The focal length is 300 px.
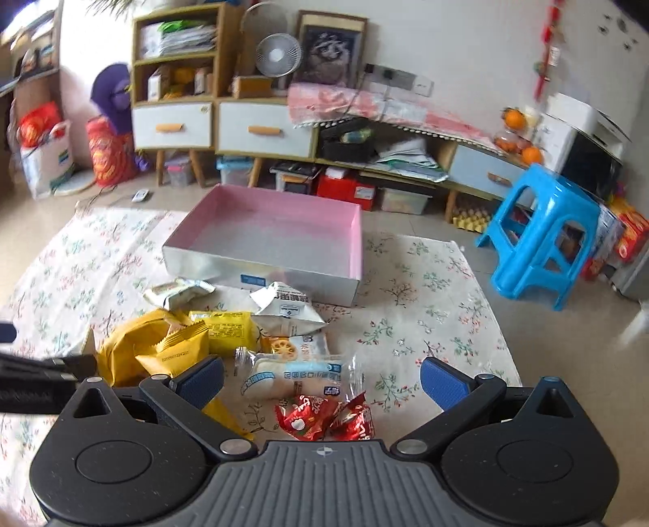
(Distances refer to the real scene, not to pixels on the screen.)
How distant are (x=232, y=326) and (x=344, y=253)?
21.7 centimetres

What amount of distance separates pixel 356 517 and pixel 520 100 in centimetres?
163.2

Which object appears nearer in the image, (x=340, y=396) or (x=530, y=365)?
(x=340, y=396)

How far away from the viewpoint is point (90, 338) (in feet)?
0.736

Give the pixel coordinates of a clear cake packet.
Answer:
(292, 377)

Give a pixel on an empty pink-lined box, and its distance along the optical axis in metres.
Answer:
(276, 239), 0.454 metres

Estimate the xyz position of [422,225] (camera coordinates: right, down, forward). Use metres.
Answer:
(0.409, -0.256, 1.214)

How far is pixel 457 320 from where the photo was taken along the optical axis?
1.276ft

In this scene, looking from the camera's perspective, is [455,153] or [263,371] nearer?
[263,371]

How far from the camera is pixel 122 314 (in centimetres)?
31.1

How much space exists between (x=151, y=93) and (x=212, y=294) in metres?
1.085

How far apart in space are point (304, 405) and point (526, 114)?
1.536 meters

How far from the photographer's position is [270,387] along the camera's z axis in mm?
257

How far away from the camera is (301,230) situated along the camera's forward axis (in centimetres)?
48.2

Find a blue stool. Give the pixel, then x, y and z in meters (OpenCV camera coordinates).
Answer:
(544,231), at (0.727, -0.183, 0.802)

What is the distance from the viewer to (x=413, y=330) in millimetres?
365

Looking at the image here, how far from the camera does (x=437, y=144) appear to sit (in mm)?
1108

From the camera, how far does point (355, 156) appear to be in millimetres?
1049

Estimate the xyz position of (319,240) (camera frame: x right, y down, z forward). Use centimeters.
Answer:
(-1.0, -7.1, 47.0)

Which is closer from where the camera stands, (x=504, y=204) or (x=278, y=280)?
(x=278, y=280)
